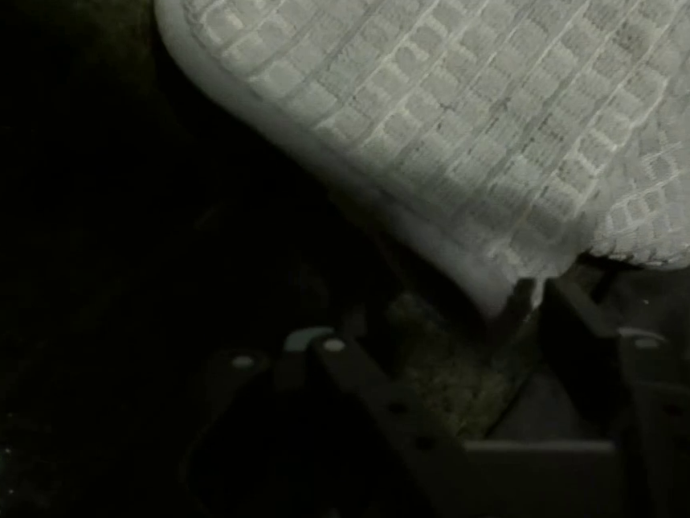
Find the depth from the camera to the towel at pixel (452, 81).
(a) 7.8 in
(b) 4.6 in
(a)

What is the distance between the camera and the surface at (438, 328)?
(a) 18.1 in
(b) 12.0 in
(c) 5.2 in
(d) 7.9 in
(b)

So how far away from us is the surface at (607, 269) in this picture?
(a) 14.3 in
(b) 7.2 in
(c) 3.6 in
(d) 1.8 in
(a)

